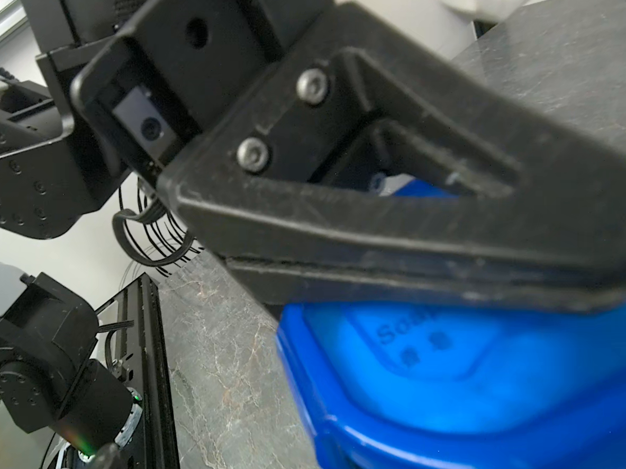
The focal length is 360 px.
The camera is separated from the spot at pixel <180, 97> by 9 centimetres.
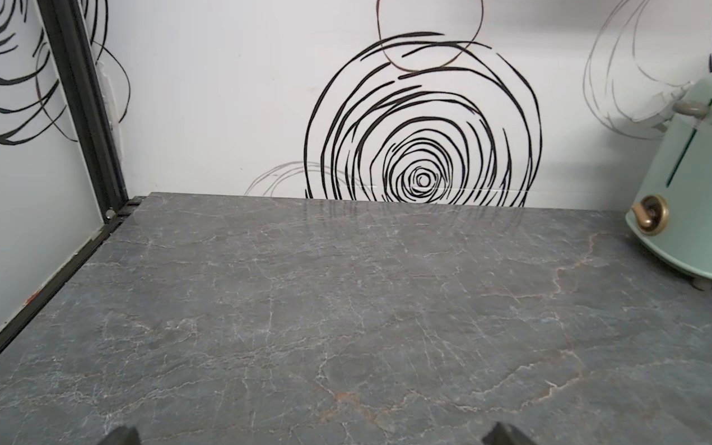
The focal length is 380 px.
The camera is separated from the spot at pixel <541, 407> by 27 centimetres.
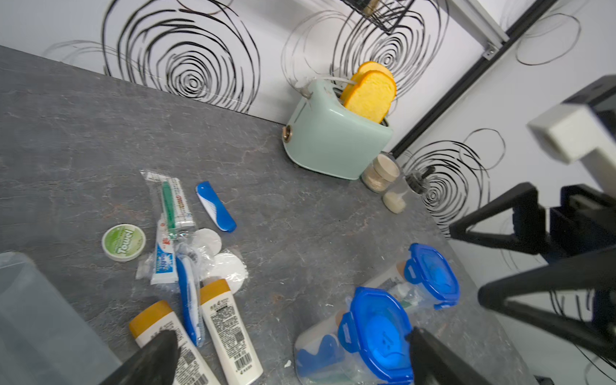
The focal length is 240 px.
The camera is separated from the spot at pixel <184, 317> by 28 centimetres.
